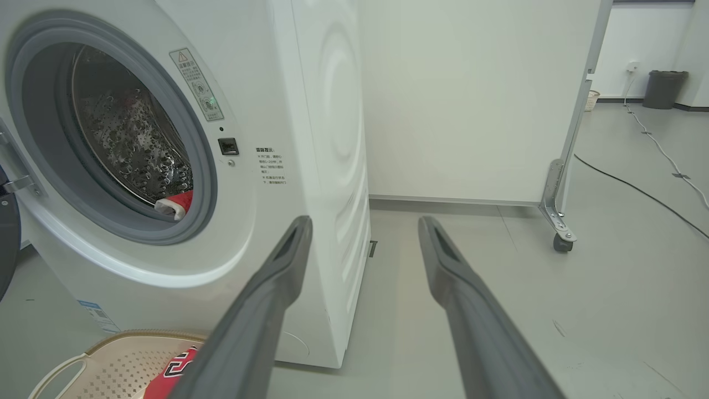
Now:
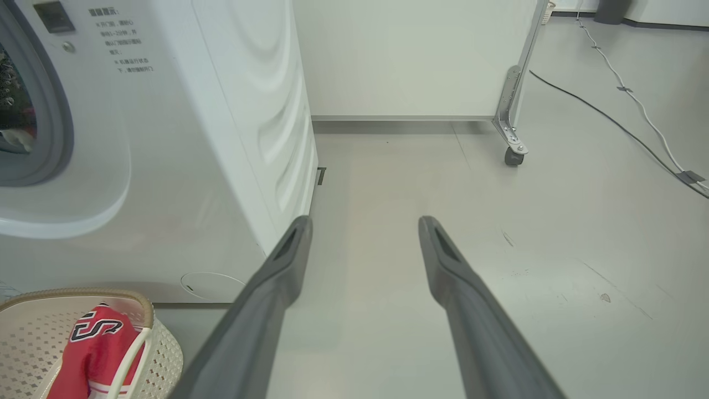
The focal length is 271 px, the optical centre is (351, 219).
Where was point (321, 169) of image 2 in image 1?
[373, 243]
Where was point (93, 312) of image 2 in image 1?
[186, 353]
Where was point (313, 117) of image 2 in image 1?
[371, 196]
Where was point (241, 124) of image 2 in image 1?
[328, 213]
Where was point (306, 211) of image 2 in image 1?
[359, 281]
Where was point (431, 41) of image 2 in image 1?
[478, 139]
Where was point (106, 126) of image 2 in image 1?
[238, 212]
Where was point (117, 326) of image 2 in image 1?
hidden
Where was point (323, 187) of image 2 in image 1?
[374, 260]
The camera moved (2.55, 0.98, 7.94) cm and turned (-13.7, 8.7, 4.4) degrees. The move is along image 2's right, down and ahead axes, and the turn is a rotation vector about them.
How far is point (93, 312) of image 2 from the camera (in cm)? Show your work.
In image 1: (186, 353)
Lens distortion: too large to triangulate
Estimated depth ≈ 35.3 cm
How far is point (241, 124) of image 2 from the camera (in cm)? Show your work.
In image 1: (328, 213)
Lens distortion: small
With the camera's turn undone = (328, 213) rotated by (13.7, -8.7, -4.4) degrees = (281, 149)
Disparity in x = 281 - 241 = 40 px
Pixels from centre = 281 - 351 = -70 px
Depth = (focal length × move right - pixels from centre × move ahead) / disparity = (271 × 2.55 - (-70) × 7.94) / 40 = (691.05 - (-555.8)) / 40 = 1246.85 / 40 = 31.2 cm
